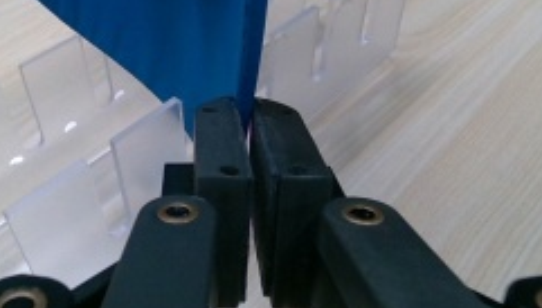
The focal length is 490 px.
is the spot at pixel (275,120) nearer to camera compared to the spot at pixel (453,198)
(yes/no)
yes
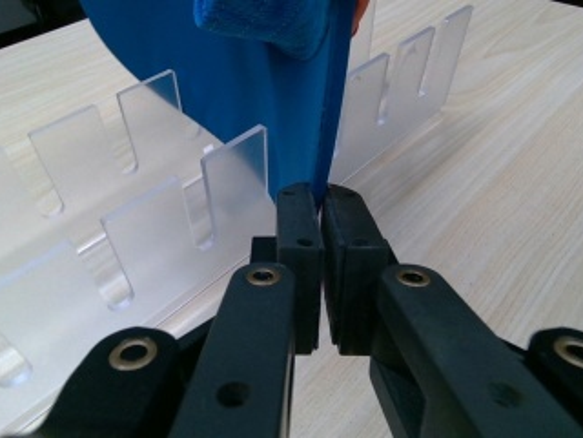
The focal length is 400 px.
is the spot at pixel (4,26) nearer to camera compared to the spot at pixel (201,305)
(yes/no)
no
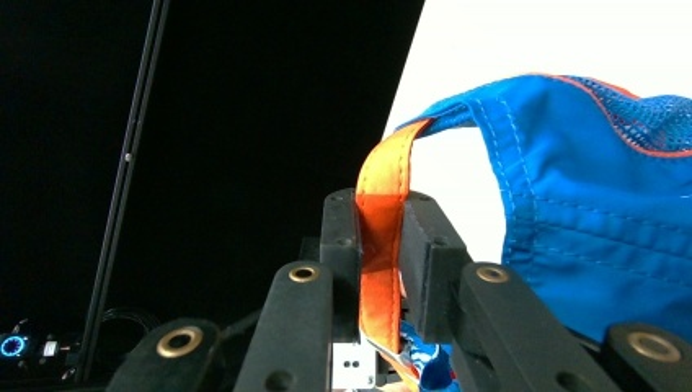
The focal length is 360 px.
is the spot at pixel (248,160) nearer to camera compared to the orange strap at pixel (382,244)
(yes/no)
no
